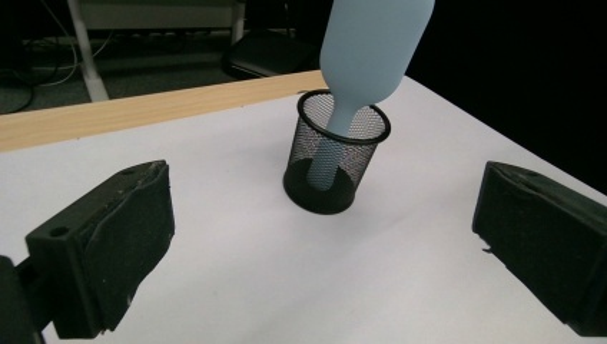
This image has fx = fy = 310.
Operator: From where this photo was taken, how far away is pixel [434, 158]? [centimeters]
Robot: 45.0 centimeters, roughly.
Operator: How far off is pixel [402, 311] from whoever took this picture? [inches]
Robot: I'd estimate 10.4 inches.
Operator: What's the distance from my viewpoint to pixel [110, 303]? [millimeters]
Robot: Pixel [110, 303] sits about 64 millimeters away.
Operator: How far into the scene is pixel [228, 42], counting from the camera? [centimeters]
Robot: Around 213.1 centimeters.
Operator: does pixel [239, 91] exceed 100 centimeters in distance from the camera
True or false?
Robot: False.
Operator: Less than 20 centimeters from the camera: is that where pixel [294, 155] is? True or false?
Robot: False.
